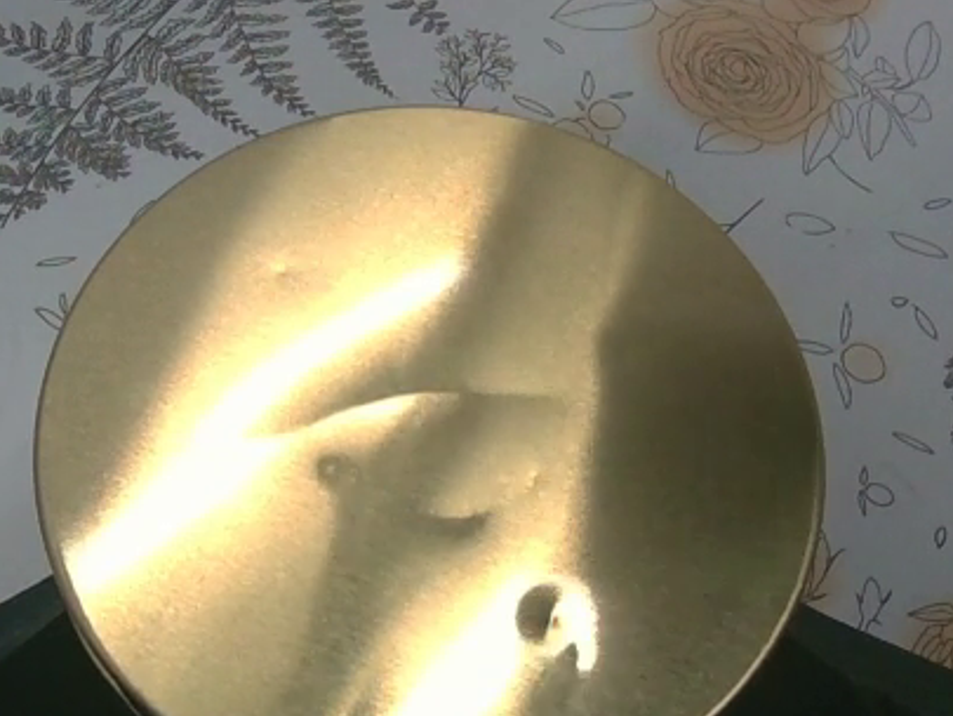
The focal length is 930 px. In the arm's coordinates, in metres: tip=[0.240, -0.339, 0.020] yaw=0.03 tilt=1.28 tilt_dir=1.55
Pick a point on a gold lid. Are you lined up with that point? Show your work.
Gold lid: pixel (431, 432)
Spot straight below the gripper: (413, 563)
Error right in the picture ≈ -0.006 m
Error up in the picture ≈ -0.004 m
Picture right, in the arm's axes = (cos(yaw), sin(yaw)) = (cos(0.03), sin(0.03)) = (1.000, 0.030)
Picture up, in the arm's axes = (-sin(yaw), cos(yaw)) = (-0.030, 1.000)
Move = error right × picture right + error up × picture up = -0.006 × (1.000, 0.030) + (-0.004) × (-0.030, 1.000) = (-0.006, -0.004) m
Goal = tip + move = (0.240, -0.339) + (-0.006, -0.004) = (0.234, -0.343) m
Distance to move = √((-0.006)² + (-0.004)²) = 0.007 m
Lined up (within 0.02 m)? 0.007 < 0.02, so yes
